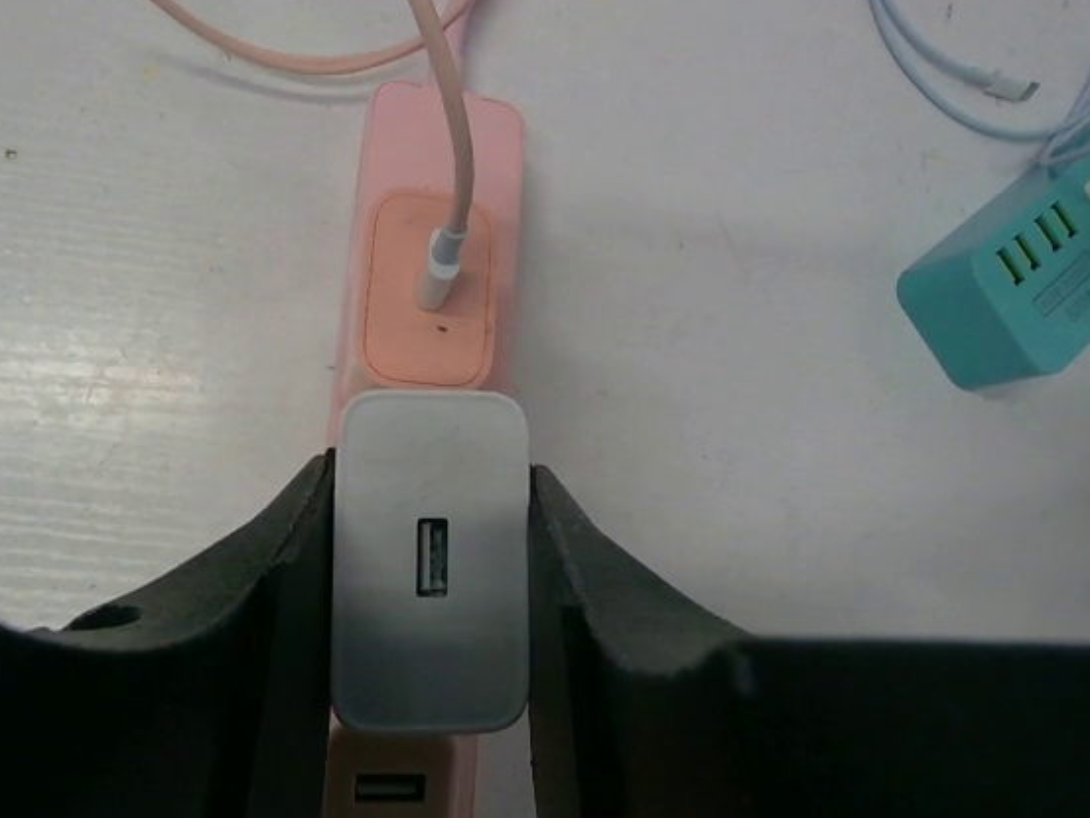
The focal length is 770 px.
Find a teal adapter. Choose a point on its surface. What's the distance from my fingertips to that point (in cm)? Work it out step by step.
Where the fingertips would meet: at (441, 479), depth: about 14.9 cm
Teal adapter: at (1008, 298), depth: about 23.1 cm
Ahead = object depth - fingertip depth = 23.1 - 14.9 = 8.2 cm
Right of the fingertips: about 16.8 cm
Down from the fingertips: about -4.5 cm
Straight-line distance = sqrt(ahead^2 + right^2 + down^2) = sqrt(8.2^2 + 16.8^2 + (-4.5)^2) = 19.2 cm
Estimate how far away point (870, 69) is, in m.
0.27
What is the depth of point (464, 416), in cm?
12.6
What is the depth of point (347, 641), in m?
0.12
